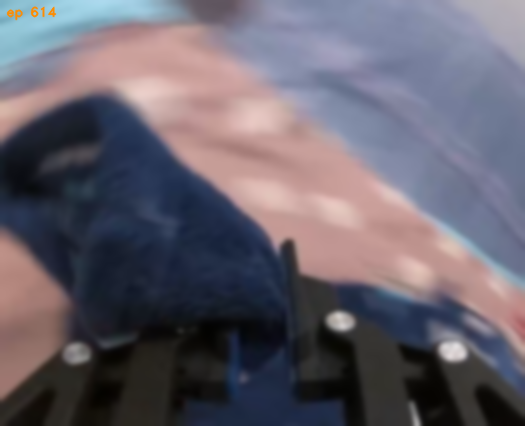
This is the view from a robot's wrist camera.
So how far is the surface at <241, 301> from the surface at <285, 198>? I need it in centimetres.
37.1
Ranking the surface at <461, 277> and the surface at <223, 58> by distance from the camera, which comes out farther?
surface at <461, 277>
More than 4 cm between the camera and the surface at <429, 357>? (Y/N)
Y
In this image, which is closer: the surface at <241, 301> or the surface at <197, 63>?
surface at <241, 301>
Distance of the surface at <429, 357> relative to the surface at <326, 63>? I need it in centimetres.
86.9
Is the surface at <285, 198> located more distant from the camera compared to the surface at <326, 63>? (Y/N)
N
